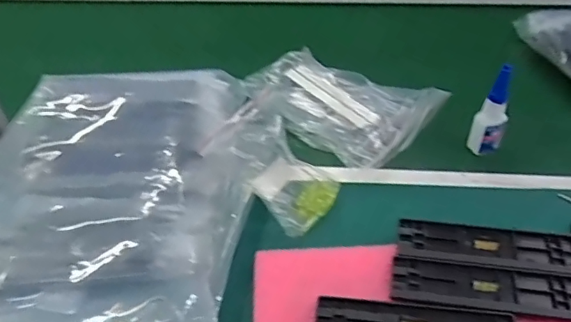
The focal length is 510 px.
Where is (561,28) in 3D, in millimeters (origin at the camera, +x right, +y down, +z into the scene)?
(380, -182, 685)

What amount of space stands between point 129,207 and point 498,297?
34.4 cm

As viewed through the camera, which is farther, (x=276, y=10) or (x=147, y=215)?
(x=276, y=10)

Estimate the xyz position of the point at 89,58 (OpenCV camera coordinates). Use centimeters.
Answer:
(-36.3, -18.9, 95.7)

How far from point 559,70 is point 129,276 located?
1.975ft

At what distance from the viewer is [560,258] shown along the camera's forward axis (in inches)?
17.46

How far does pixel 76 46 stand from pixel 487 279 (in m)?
0.814

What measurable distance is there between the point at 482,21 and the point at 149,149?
1.924 ft

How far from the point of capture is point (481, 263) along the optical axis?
17.47 inches

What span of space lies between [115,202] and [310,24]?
50.0 cm

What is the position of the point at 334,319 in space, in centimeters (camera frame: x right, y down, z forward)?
(4.0, 12.9, 41.4)

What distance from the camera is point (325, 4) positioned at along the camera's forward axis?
841 millimetres

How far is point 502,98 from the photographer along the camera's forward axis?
53.7 cm

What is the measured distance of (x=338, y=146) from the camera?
590mm

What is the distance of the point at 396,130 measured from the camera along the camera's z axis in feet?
1.916

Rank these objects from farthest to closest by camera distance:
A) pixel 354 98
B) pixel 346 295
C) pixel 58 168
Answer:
pixel 354 98 → pixel 58 168 → pixel 346 295

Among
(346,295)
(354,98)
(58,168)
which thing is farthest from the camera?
(354,98)

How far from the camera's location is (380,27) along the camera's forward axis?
842 millimetres

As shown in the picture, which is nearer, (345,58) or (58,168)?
(58,168)

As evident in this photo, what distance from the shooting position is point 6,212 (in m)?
0.504

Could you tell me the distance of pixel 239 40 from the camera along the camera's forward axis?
92.3 centimetres

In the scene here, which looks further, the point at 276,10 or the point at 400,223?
the point at 276,10

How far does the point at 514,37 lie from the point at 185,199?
1.791 ft
